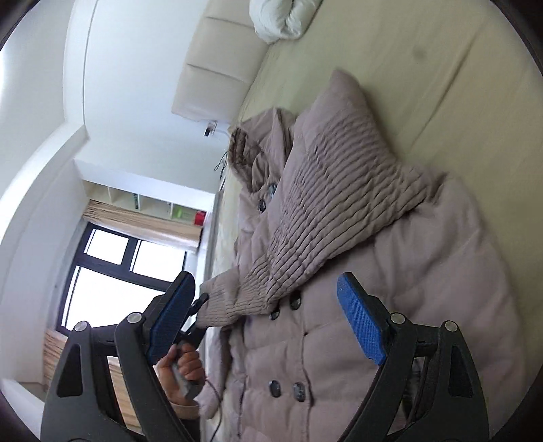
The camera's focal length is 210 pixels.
What's the depth to pixel column 145, row 114? Spell it out.
one hundred eighty-six centimetres
Could you tell me how far apart pixel column 110, row 215 and pixel column 145, row 114 really are? Spell it out.
one hundred sixty centimetres
Give me the range from the camera to pixel column 120, row 265. Spell it out.
two hundred forty-eight centimetres
depth from camera for pixel column 224, row 129
Spell it out.
two hundred eleven centimetres
Camera distance of pixel column 412, row 87? Spell it out.
twelve centimetres
Could you figure out which of pixel column 110, row 215 and pixel column 103, row 113 is farther away?
pixel column 110, row 215
What's the range from the camera to pixel column 171, row 326? Spell it out.
seven centimetres
If you stretched a string from pixel column 412, row 87 straight to pixel column 171, row 326, how long would it be? Spell it out.
twenty-four centimetres
